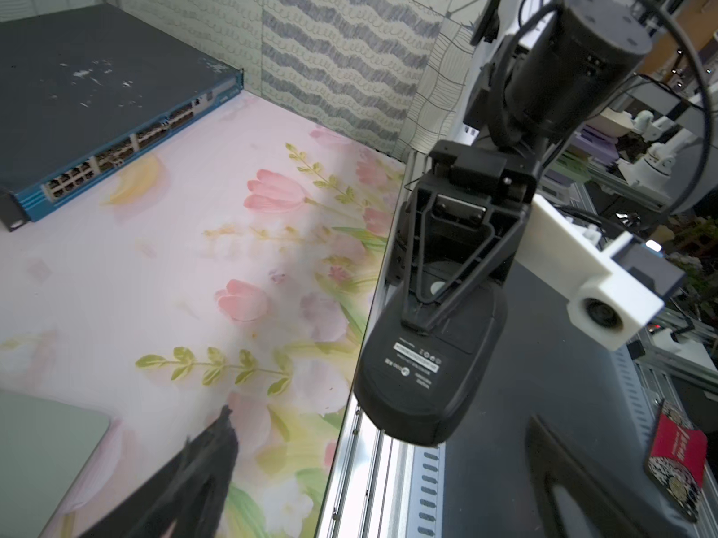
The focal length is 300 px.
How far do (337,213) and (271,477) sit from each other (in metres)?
0.38

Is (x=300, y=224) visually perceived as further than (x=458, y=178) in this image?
Yes

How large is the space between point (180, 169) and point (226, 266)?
0.19 meters

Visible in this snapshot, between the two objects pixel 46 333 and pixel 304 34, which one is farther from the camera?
pixel 304 34

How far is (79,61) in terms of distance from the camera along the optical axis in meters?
0.51

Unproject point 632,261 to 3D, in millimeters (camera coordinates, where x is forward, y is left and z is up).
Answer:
(150, -146, 4)

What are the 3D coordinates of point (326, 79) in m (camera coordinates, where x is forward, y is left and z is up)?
(0.695, 0.073, 0.409)

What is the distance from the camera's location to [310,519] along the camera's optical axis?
0.30m

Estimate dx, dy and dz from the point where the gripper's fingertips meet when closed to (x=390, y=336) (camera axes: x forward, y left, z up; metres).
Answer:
(0.053, -0.009, 0.017)

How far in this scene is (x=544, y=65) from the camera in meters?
0.17

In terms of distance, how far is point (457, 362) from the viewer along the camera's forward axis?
0.451 feet

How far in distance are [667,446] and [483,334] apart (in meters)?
0.58

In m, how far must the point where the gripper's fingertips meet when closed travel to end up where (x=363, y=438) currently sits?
0.29

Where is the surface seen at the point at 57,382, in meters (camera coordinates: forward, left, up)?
(0.310, 0.283, -0.100)

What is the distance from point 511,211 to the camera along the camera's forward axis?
0.15 m

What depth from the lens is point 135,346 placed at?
1.128 ft

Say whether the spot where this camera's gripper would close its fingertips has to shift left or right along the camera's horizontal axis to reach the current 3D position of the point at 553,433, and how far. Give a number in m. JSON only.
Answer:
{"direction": "right", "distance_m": 0.046}

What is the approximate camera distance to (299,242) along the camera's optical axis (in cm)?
48.6

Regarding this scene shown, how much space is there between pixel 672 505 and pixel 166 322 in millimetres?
716

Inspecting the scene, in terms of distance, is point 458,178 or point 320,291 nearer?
point 458,178

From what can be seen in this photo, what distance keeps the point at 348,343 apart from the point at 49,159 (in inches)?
16.64

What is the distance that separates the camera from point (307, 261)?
0.47 meters

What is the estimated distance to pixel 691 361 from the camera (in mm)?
572

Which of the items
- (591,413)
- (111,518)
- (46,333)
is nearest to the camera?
(111,518)

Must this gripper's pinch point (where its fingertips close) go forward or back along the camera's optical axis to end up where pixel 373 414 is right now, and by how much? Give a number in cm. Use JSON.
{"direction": "forward", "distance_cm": 4.0}

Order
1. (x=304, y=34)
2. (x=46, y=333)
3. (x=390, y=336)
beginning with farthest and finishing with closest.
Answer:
(x=304, y=34) → (x=46, y=333) → (x=390, y=336)

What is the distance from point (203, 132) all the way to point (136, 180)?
154 mm
